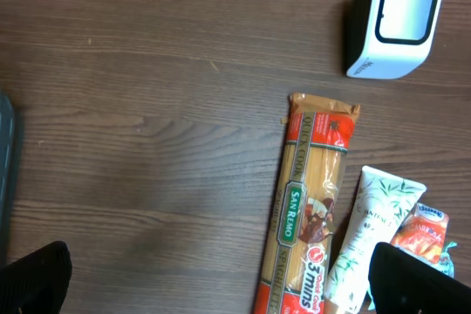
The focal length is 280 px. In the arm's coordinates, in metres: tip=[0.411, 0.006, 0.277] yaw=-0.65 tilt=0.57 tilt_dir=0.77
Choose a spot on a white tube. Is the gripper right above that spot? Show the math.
White tube: pixel (388, 194)
Spot straight below the gripper: (194, 205)
Gap right in the picture ≈ 0.244 m
Gap up in the picture ≈ 0.018 m
Picture right, in the arm's axes = (cos(yaw), sin(yaw)) = (cos(-0.65), sin(-0.65)) = (0.796, -0.605)
Picture up, in the arm's axes = (-sin(yaw), cos(yaw)) = (0.605, 0.796)
Move = gap right × picture right + gap up × picture up = 0.244 × (0.796, -0.605) + 0.018 × (0.605, 0.796) = (0.205, -0.133) m
New position = tip + move = (0.411, 0.006) + (0.205, -0.133) = (0.616, -0.127) m
Length of the move = √(0.205² + (-0.133)²) = 0.244 m
Lined up (within 0.02 m)? 0.244 ≥ 0.02, so no
